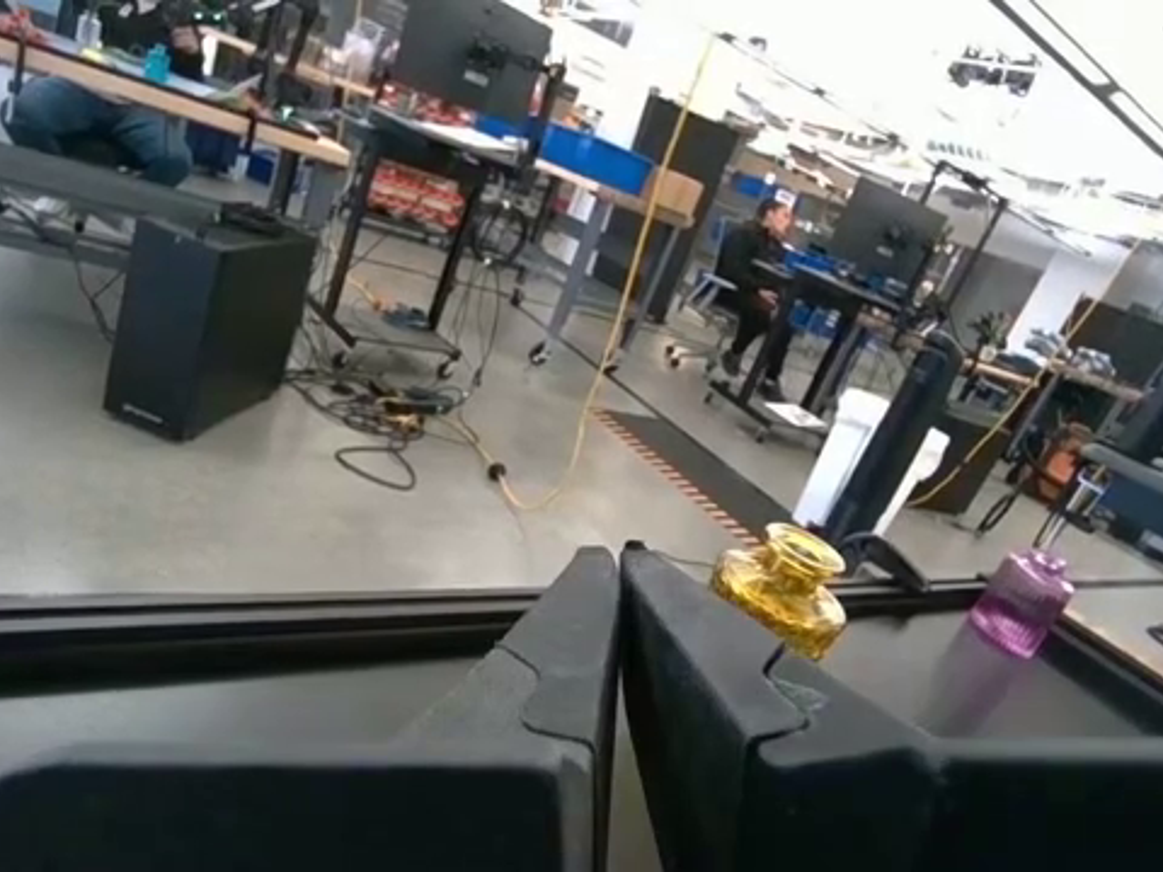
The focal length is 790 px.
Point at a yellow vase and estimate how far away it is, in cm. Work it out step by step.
Pixel: (781, 587)
Opposite edges: (748, 548), (845, 624)
Size in pixels = sqrt((845 - 748)^2 + (624 - 548)^2) = 123 px
True size ≈ 6.3 cm
Distance from the camera = focal length * true size / size in pixels = 790 * 6.3 / 123 = 40.5 cm
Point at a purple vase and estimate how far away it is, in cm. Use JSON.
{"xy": [1018, 601], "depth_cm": 66.2}
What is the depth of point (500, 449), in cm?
302.5
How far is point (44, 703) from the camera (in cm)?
28.0
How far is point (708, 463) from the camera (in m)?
3.74
